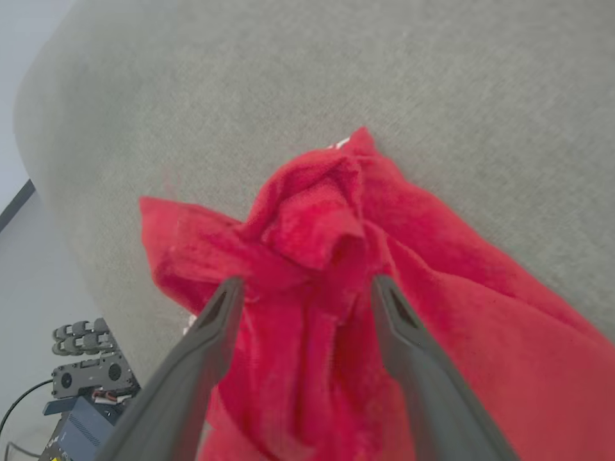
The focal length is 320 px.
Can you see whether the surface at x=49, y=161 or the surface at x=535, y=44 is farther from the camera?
surface at x=49, y=161
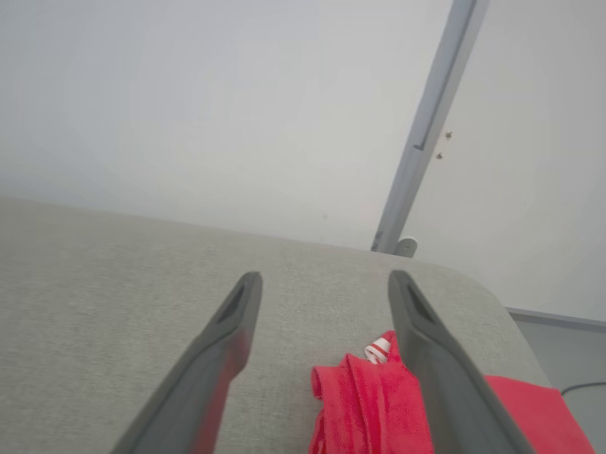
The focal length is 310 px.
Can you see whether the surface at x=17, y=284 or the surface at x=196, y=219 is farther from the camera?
surface at x=196, y=219
